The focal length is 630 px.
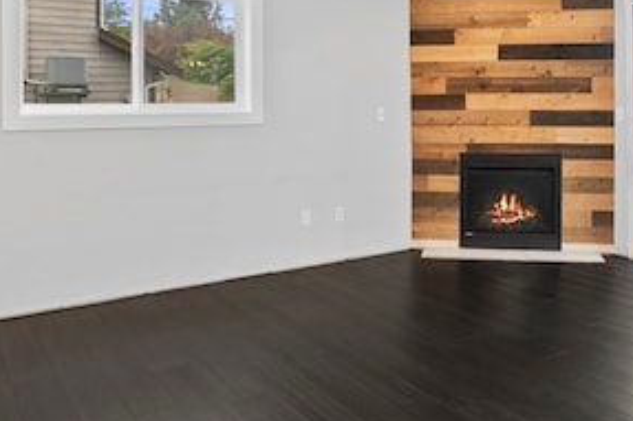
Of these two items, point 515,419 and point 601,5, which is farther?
point 601,5

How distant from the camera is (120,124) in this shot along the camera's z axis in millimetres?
4308

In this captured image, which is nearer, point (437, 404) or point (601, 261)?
point (437, 404)

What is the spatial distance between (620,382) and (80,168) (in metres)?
3.34

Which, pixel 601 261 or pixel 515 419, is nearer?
pixel 515 419

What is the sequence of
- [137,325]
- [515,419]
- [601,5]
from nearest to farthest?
[515,419]
[137,325]
[601,5]

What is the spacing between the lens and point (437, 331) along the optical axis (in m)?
3.67

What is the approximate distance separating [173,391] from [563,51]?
400cm

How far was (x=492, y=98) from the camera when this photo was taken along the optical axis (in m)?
5.32

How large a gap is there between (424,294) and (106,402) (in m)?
2.12

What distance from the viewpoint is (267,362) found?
3.35m

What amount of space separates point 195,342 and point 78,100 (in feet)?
5.92

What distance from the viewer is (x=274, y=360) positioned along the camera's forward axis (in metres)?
3.38

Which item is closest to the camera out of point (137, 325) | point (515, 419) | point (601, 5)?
point (515, 419)

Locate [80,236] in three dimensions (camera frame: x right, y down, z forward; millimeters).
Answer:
(-1470, 129, 4294)

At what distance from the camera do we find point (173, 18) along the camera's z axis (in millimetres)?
4506

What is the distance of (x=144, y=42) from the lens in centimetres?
443

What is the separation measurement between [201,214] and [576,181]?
3082 millimetres

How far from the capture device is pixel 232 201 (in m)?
4.81

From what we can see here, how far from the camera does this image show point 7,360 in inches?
140

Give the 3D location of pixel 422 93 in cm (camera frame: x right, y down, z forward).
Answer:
(96, -105, 550)

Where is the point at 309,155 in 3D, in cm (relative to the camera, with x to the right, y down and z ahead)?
(-3, -46, 508)

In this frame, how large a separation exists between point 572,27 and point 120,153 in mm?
3714
